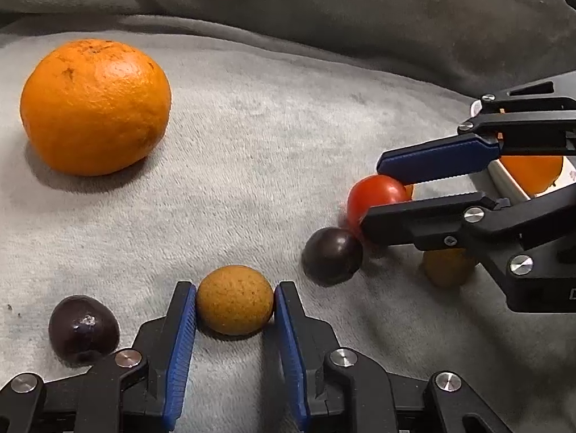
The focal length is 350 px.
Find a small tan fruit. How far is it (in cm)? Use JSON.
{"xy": [234, 300], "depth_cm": 11.0}
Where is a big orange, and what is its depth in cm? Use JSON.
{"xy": [95, 107], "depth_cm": 12.3}
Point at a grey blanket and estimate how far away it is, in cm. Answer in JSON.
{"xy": [271, 96], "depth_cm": 22.4}
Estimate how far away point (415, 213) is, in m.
0.12
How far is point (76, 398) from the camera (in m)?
0.07
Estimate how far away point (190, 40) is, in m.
0.26
